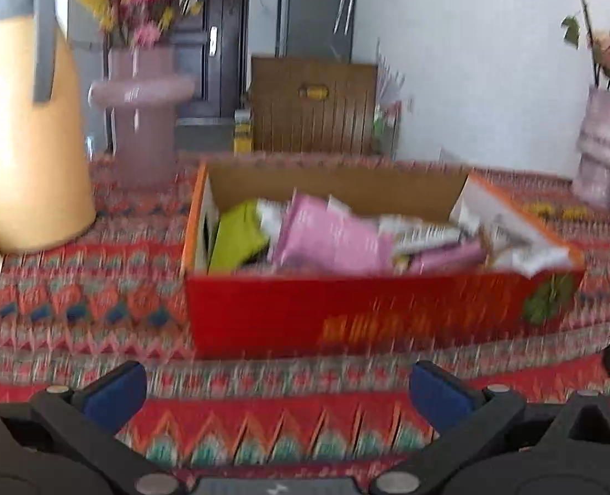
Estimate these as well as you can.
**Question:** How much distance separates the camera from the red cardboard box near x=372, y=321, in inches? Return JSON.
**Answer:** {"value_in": 10.8}

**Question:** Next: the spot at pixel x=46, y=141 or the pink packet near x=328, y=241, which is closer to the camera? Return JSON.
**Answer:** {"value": "pink packet near x=328, y=241"}

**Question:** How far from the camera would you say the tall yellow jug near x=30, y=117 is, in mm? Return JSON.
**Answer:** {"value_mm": 317}

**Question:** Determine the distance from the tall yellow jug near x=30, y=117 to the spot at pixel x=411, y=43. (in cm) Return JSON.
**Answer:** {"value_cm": 199.6}

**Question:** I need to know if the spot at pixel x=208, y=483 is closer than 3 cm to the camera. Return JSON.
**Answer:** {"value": false}

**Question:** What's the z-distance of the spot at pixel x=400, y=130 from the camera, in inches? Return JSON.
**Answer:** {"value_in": 83.5}

